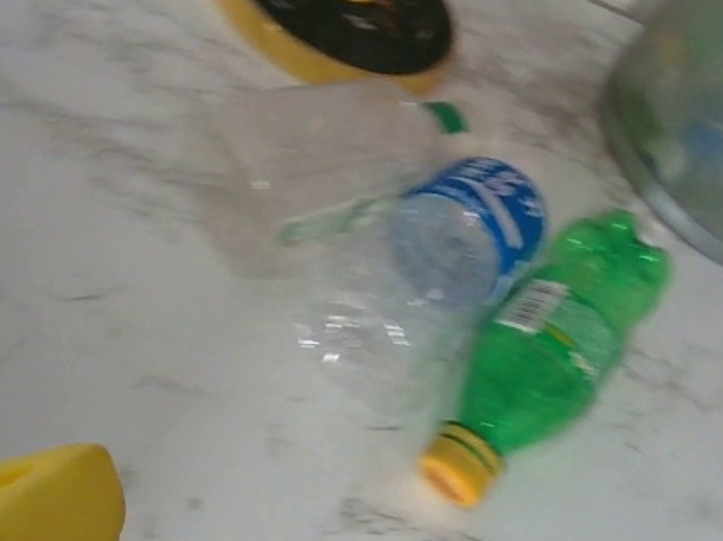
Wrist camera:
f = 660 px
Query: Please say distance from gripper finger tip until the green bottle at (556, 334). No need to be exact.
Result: 19 centimeters
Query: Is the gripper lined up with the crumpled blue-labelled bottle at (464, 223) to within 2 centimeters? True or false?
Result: false
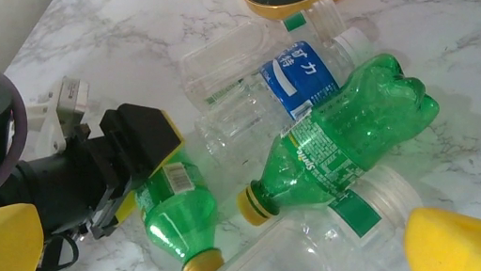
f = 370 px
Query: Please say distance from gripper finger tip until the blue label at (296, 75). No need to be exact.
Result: 21 centimeters
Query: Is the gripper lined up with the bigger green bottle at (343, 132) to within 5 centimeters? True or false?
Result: false
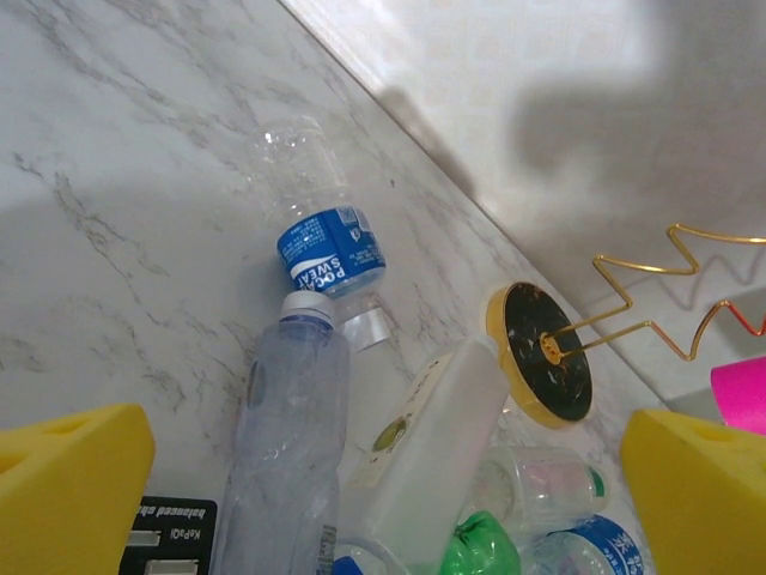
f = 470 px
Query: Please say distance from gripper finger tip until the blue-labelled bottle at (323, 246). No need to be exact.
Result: 20 centimeters
